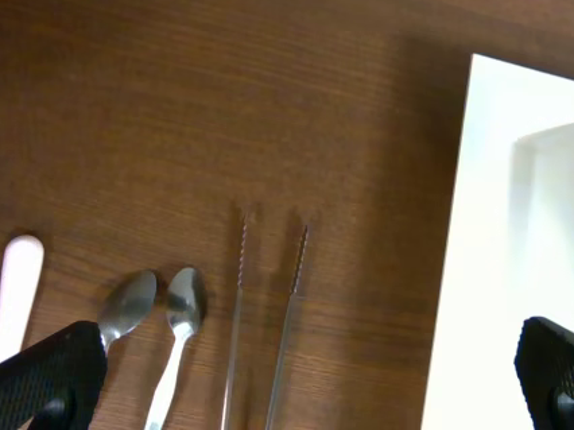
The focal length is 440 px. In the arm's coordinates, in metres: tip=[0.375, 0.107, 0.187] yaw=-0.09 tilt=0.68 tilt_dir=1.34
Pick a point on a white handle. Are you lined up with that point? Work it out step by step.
White handle: at (16, 291)
Spot straight below the gripper: (279, 304)
Gap right in the image ~ -0.162 m
Gap up in the image ~ 0.007 m
Image right, in the arm's axes = (cos(yaw), sin(yaw)) = (cos(-0.09), sin(-0.09)) = (0.996, -0.090)
Image up, in the arm's axes = (-sin(yaw), cos(yaw)) = (0.090, 0.996)
Move = gap right * image right + gap up * image up = -0.162 * (0.996, -0.090) + 0.007 * (0.090, 0.996) = (-0.161, 0.022) m
Goal = tip + move = (0.375, 0.107) + (-0.161, 0.022) = (0.214, 0.129) m
Distance to move = sqrt((-0.161)**2 + 0.022**2) = 0.162 m
Lined up (within 0.02 m)? 0.162 >= 0.02, so no
